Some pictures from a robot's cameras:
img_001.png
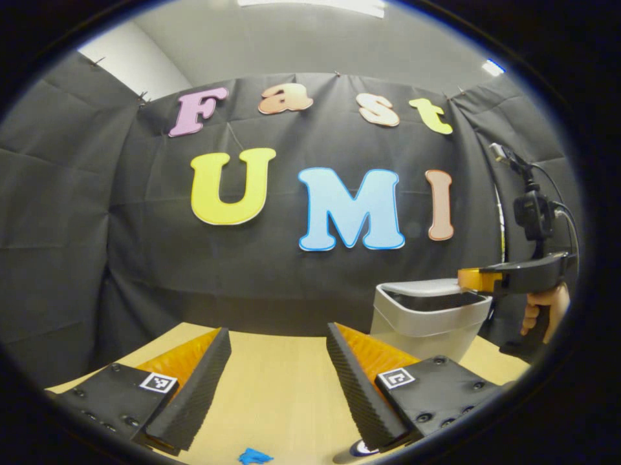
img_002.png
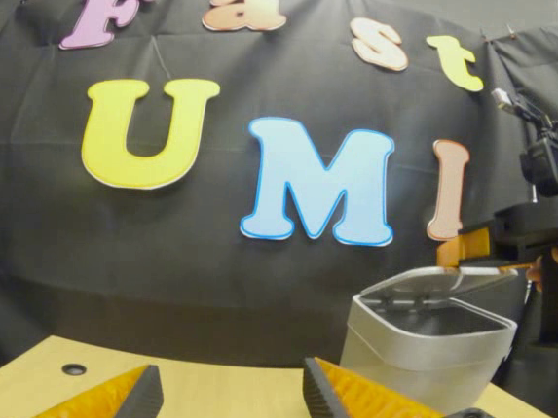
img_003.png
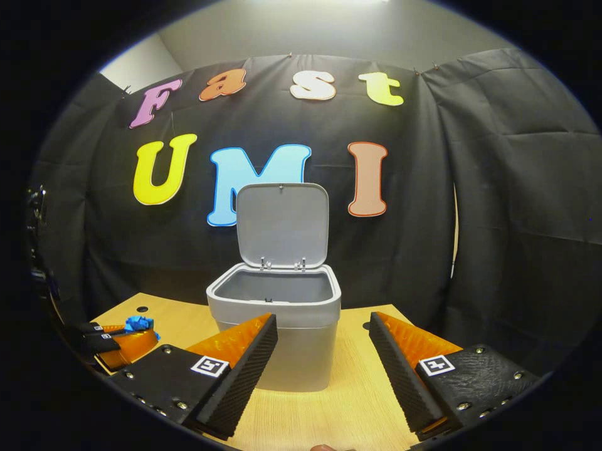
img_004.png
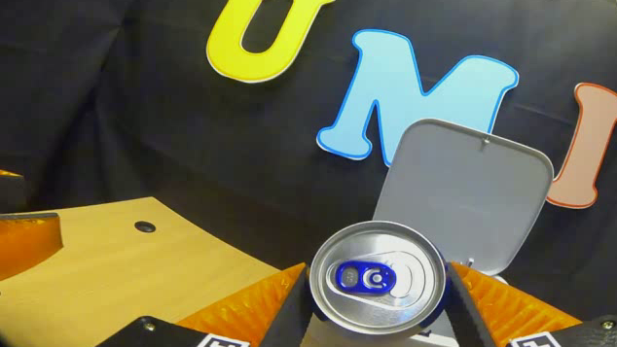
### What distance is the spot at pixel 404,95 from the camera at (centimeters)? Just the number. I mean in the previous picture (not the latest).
61.6

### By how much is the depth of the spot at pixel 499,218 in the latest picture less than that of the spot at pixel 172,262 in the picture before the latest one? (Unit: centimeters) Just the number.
33.1

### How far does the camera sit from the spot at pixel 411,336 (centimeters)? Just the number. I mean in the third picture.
9.0

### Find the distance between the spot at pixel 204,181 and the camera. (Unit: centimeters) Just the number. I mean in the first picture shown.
48.5

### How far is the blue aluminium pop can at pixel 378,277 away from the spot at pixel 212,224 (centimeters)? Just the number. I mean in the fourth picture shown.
68.4

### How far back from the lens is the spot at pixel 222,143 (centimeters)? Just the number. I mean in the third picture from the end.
74.1

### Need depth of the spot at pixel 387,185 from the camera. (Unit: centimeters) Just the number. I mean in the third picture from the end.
81.3

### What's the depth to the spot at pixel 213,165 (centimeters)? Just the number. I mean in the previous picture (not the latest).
60.6

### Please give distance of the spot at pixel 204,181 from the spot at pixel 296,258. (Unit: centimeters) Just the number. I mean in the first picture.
33.6

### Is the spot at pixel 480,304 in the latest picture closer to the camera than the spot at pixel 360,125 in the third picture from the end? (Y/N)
Y

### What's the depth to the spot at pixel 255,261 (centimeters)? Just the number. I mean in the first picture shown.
48.6

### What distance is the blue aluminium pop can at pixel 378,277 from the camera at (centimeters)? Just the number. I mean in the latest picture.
13.0

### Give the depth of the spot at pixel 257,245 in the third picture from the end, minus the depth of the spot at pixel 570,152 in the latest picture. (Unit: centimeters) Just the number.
33.2

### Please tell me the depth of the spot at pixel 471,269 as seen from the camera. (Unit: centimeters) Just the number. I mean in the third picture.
48.5

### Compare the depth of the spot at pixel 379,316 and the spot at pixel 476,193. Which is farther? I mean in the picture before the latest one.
spot at pixel 476,193

